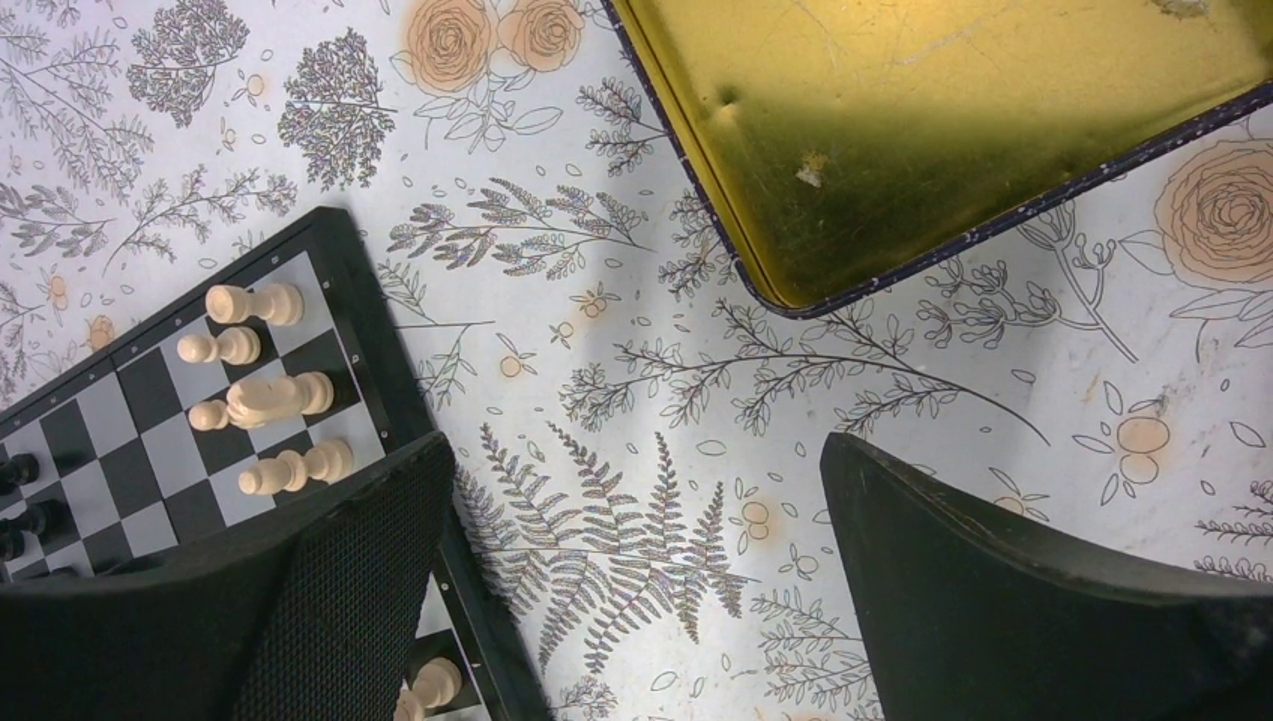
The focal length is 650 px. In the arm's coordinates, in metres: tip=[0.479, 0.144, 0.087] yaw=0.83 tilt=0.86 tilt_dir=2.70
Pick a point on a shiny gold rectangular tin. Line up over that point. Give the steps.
Shiny gold rectangular tin: at (877, 119)
Spot straight below the gripper: (716, 405)
Gap right in the picture ≈ 0.051 m
Gap up in the picture ≈ 0.091 m
Picture right, in the arm's axes = (cos(yaw), sin(yaw)) = (cos(0.83), sin(0.83)) = (0.675, 0.738)
Picture up, in the arm's axes = (-sin(yaw), cos(yaw)) = (-0.738, 0.675)
Move = gap right × picture right + gap up × picture up = 0.051 × (0.675, 0.738) + 0.091 × (-0.738, 0.675) = (-0.033, 0.099) m
Target = tip + move = (0.479, 0.144) + (-0.033, 0.099) = (0.446, 0.243) m
Distance to move = √((-0.033)² + 0.099²) = 0.104 m
Lined up before the move (within 0.02 m)? 0.104 ≥ 0.02, so no
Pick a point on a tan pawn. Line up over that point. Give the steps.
Tan pawn: at (231, 301)
Spot straight below the gripper: (716, 405)
Gap right in the picture ≈ -0.166 m
Gap up in the picture ≈ 0.036 m
Picture right, in the arm's axes = (cos(yaw), sin(yaw)) = (cos(0.83), sin(0.83)) = (0.675, 0.738)
Picture up, in the arm's axes = (-sin(yaw), cos(yaw)) = (-0.738, 0.675)
Move = gap right × picture right + gap up × picture up = -0.166 × (0.675, 0.738) + 0.036 × (-0.738, 0.675) = (-0.139, -0.098) m
Target = tip + move = (0.479, 0.144) + (-0.139, -0.098) = (0.340, 0.046) m
Distance to move = √((-0.139)² + (-0.098)²) = 0.170 m
Lined up before the move (within 0.02 m)? 0.170 ≥ 0.02, so no
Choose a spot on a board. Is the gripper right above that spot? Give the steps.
Board: at (138, 472)
Spot straight below the gripper: (716, 405)
Gap right in the picture ≈ -0.271 m
Gap up in the picture ≈ -0.040 m
Picture right, in the arm's axes = (cos(yaw), sin(yaw)) = (cos(0.83), sin(0.83)) = (0.675, 0.738)
Picture up, in the arm's axes = (-sin(yaw), cos(yaw)) = (-0.738, 0.675)
Move = gap right × picture right + gap up × picture up = -0.271 × (0.675, 0.738) + (-0.040) × (-0.738, 0.675) = (-0.153, -0.227) m
Target = tip + move = (0.479, 0.144) + (-0.153, -0.227) = (0.326, -0.083) m
Distance to move = √((-0.153)² + (-0.227)²) = 0.274 m
Lined up (within 0.02 m)? 0.274 ≥ 0.02, so no
